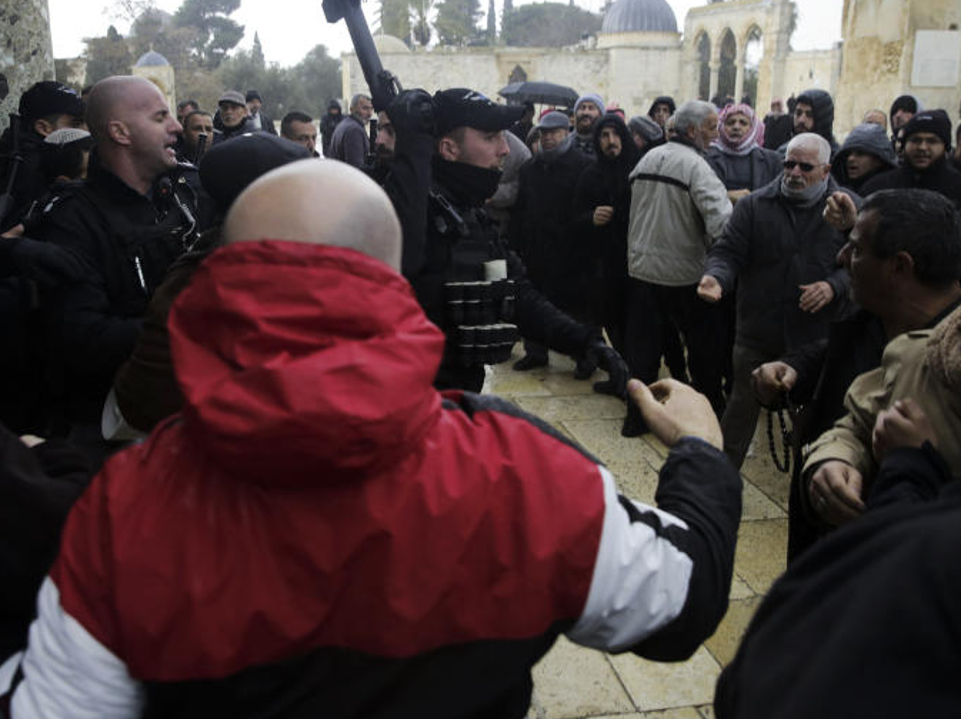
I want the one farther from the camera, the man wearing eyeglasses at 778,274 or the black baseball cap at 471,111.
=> the man wearing eyeglasses
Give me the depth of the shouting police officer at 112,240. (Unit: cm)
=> 253 cm
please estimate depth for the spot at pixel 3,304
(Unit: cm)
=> 283 cm
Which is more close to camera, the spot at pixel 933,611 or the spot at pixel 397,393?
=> the spot at pixel 933,611
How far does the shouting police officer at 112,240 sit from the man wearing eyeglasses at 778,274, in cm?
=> 245 cm
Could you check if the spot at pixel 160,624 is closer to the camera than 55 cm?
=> no
